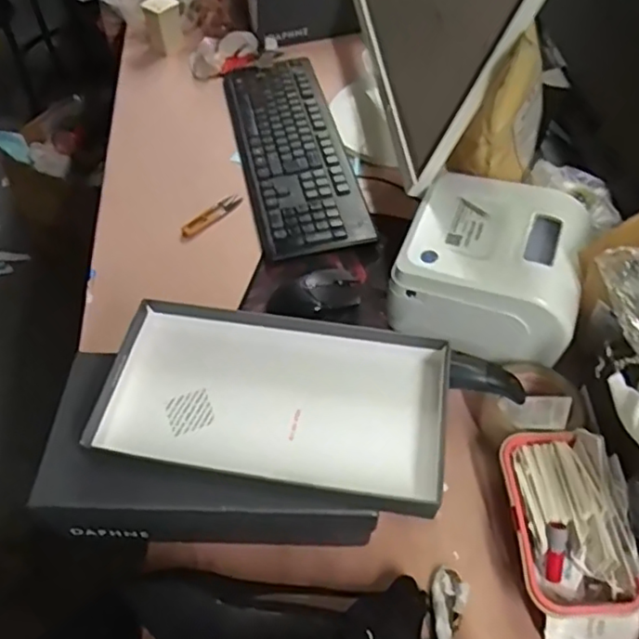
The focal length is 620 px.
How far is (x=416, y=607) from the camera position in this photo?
1.768ft

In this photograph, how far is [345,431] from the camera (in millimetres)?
558

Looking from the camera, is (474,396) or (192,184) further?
(192,184)

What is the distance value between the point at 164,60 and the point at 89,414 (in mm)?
754

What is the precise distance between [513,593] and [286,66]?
85.6cm

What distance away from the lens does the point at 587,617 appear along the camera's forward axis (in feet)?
1.721

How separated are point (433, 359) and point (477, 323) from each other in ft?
0.434

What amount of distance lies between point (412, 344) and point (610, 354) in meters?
0.187

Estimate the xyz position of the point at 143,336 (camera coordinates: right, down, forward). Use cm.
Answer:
(-17.3, 1.7, 61.2)

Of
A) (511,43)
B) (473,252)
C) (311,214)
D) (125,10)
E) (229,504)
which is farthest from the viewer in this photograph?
(125,10)

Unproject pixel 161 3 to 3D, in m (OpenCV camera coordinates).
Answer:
(-0.270, -0.540, 1.061)

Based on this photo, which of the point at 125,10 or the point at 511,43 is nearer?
the point at 511,43

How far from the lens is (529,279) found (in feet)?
2.081

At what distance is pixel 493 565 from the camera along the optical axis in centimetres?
59.1

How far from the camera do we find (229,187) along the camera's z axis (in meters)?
0.894

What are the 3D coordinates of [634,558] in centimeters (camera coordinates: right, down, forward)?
(26.5, 20.1, 52.2)

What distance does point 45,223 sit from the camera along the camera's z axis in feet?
5.286

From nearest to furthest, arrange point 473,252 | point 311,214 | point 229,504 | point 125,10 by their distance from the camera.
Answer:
point 229,504 → point 473,252 → point 311,214 → point 125,10

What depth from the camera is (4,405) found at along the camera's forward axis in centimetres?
145.9

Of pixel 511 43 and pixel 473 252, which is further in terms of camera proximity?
pixel 473 252

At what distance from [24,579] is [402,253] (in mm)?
1041

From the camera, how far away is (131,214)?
839 millimetres

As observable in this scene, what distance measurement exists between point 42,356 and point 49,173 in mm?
445
